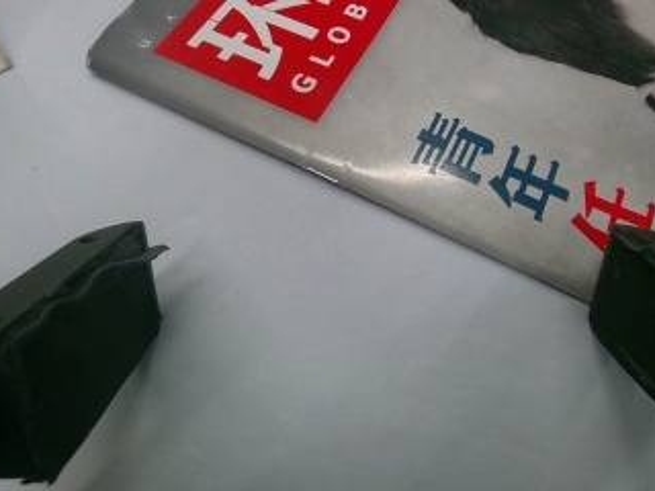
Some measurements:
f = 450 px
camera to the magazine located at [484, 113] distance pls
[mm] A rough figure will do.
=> 114
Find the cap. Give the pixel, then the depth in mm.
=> No cap visible
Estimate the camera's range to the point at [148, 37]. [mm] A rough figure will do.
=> 125
